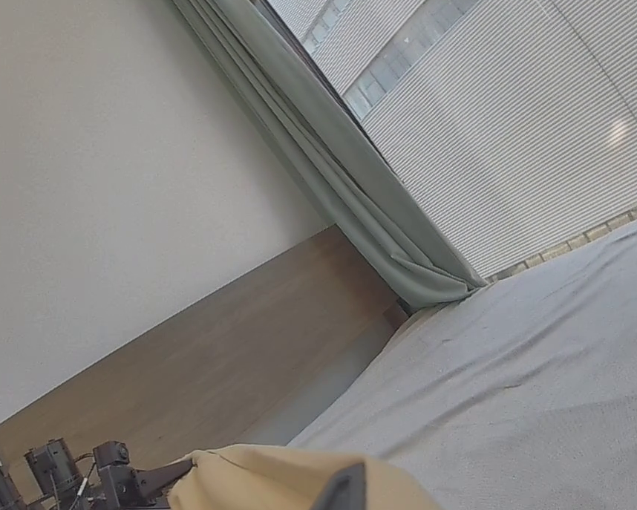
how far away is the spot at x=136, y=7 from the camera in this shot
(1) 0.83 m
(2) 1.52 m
2
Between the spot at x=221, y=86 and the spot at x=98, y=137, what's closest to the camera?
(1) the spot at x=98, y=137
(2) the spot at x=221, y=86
1
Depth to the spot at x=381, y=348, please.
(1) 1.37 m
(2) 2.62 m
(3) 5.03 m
1
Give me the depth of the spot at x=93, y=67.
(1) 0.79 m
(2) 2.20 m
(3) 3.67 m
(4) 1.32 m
4
